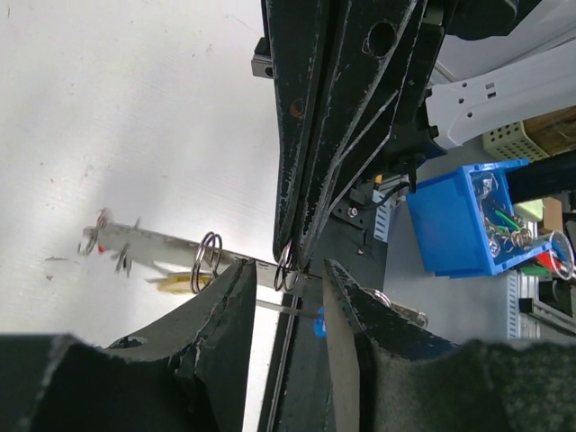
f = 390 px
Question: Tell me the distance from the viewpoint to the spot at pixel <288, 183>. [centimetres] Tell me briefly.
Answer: The spot at pixel <288, 183> sits about 13.5 cm away.

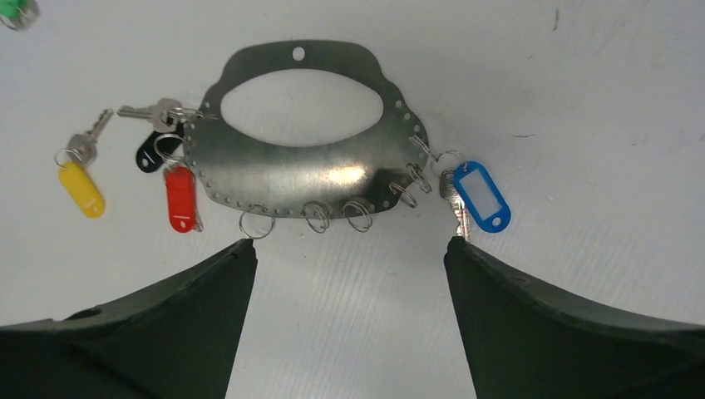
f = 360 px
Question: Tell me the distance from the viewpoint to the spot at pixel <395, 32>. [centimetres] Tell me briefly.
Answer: The spot at pixel <395, 32> sits about 22.7 cm away.

